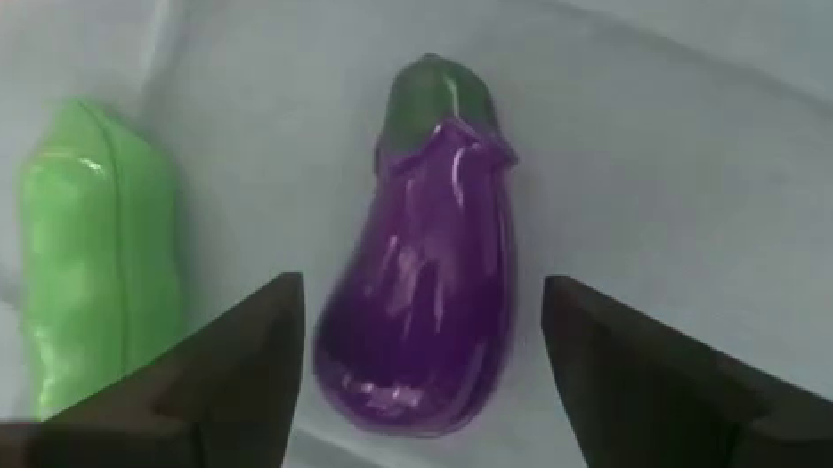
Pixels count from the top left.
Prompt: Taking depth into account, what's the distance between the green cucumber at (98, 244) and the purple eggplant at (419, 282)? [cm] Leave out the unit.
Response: 6.5

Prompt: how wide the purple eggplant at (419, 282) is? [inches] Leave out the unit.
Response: 1.2

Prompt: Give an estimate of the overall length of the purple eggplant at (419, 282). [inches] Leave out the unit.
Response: 2.8

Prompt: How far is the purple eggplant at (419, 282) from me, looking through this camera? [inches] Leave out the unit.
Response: 4.1

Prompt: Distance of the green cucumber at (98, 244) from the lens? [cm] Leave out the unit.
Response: 11.6

